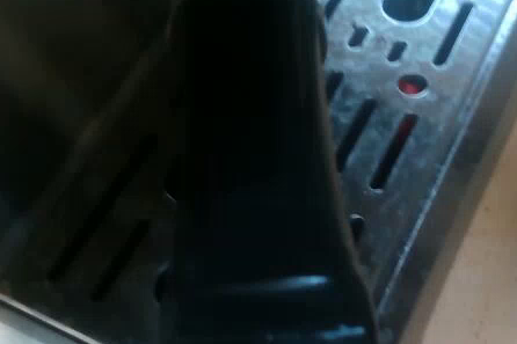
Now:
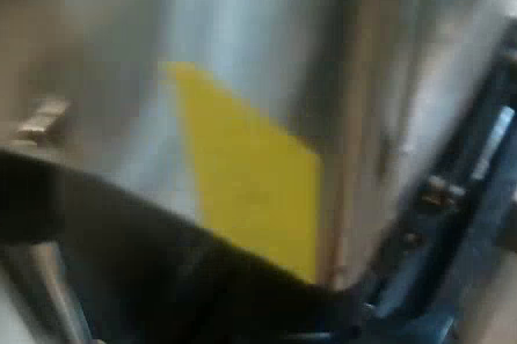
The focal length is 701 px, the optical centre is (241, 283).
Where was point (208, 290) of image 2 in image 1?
[115, 164]
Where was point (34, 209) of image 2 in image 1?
out of view
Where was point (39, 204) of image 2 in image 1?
out of view
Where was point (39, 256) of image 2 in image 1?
out of view
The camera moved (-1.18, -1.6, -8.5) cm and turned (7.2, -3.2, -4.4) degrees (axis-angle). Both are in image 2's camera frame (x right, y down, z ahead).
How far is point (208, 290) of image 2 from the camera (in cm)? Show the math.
Match in image 1: (115, 164)
Lens distortion: small
Without the rotation = (115, 164) rotated by (-7.2, 3.2, 4.4) degrees = (162, 246)
Disparity in x = 162 - 208 = -46 px
Pixels from centre = 162 - 241 = -79 px
Depth = (focal length * move right - pixels from centre * move ahead) / disparity = (701 * (-1.18) - (-79) * (-8.5)) / (-46) = (-827.18 - 671.5) / (-46) = -1498.68 / (-46) = 32.6 cm
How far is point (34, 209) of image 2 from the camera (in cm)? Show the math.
Match in image 1: out of view, so can't triangulate
Estimated depth: about 19.9 cm
